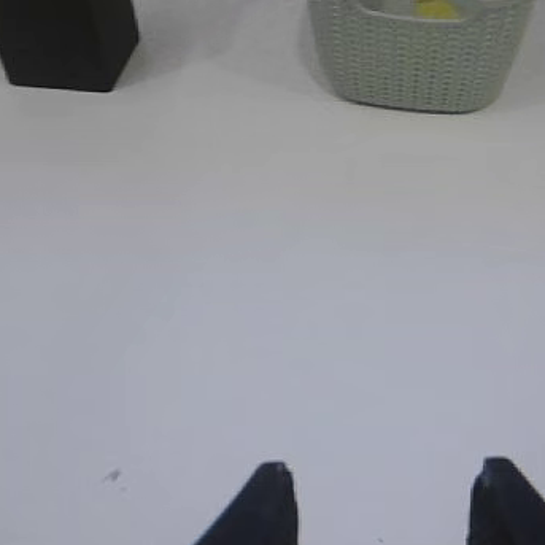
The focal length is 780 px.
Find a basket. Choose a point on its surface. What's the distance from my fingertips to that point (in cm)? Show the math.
Where the fingertips would meet: at (380, 483), depth ≈ 12.1 cm
Basket: at (425, 40), depth ≈ 49.1 cm
Forward = object depth - fingertip depth = 49.1 - 12.1 = 37.0 cm
Right of the fingertips ≈ 2.4 cm
Down from the fingertips ≈ -20.1 cm
Total distance = sqrt(forward^2 + right^2 + down^2) = sqrt(37.0^2 + 2.4^2 + (-20.1)^2) = 42.2 cm
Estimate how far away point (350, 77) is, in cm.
53.2
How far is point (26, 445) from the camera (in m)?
0.367
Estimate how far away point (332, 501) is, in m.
0.354
